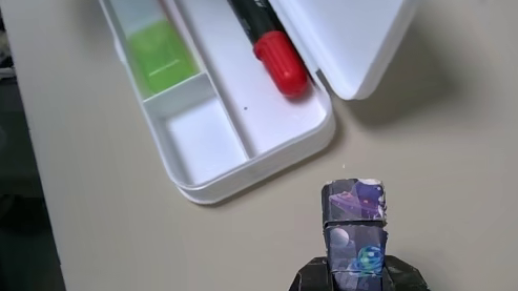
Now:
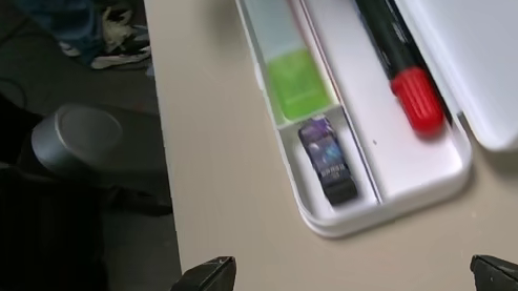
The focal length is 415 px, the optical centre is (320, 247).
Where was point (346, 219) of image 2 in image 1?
[219, 181]
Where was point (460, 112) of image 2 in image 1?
[318, 69]
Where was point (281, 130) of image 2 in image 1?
[146, 104]
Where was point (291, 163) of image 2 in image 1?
[160, 134]
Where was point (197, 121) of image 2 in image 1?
[61, 104]
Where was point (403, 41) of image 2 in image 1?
[261, 6]
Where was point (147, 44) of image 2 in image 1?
hidden
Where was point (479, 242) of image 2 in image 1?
hidden
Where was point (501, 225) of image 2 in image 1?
[369, 171]
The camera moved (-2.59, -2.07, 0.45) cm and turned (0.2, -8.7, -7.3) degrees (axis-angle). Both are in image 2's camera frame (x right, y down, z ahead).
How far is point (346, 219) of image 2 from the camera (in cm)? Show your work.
Match in image 1: (219, 181)
Lens distortion: small
Without the rotation = (219, 181) rotated by (-0.2, 8.7, 7.3) degrees = (293, 176)
Parallax in x = 293 - 346 = -53 px
Pixels from centre = 293 - 320 = -27 px
Depth = (focal length * move right - pixels from centre * move ahead) / parallax = (415 * (-2.59) - (-27) * 0.45) / (-53) = (-1074.85 - (-12.15)) / (-53) = -1062.7 / (-53) = 20.1 cm
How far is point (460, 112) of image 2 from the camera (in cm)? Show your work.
Match in image 1: (318, 69)
Lens distortion: small
Without the rotation = (318, 69) rotated by (-0.2, 8.7, 7.3) degrees = (404, 73)
Parallax in x = 404 - 460 = -56 px
Pixels from centre = 404 - 320 = 84 px
Depth = (focal length * move right - pixels from centre * move ahead) / parallax = (415 * (-2.59) - 84 * 0.45) / (-56) = (-1074.85 - 37.8) / (-56) = -1112.65 / (-56) = 19.9 cm
